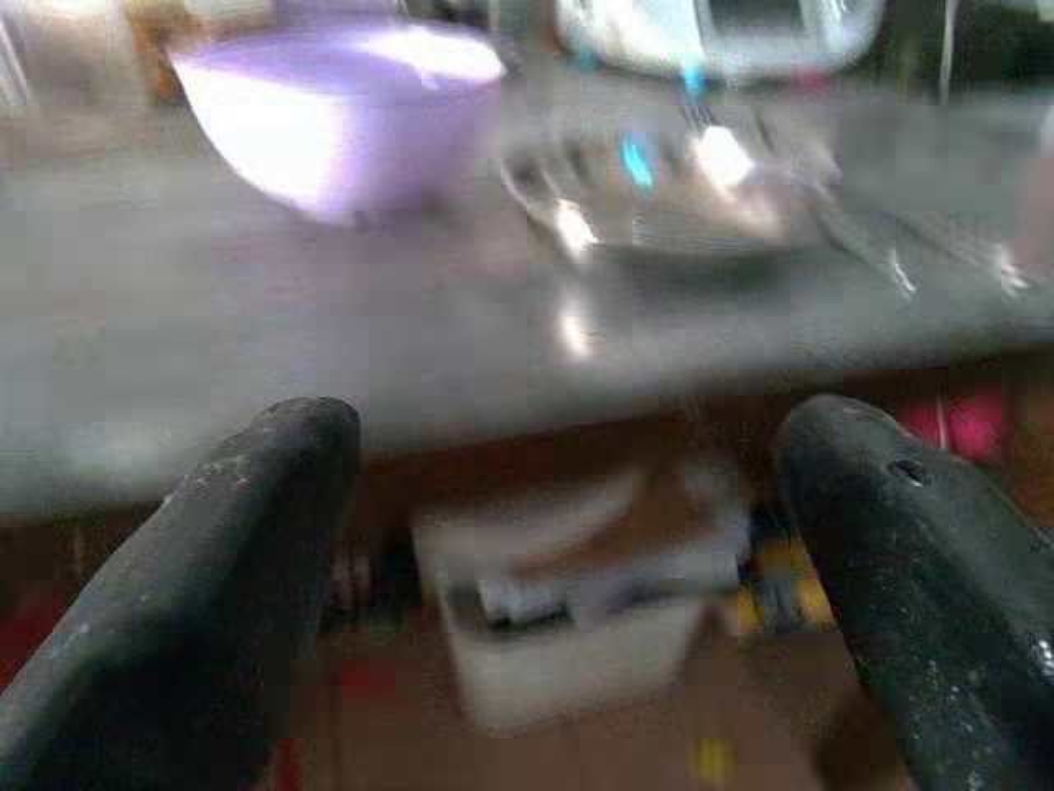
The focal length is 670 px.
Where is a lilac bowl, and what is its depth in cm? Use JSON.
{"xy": [349, 119], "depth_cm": 22.6}
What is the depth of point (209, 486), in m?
0.069
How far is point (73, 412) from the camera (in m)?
0.171
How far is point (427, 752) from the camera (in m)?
0.793
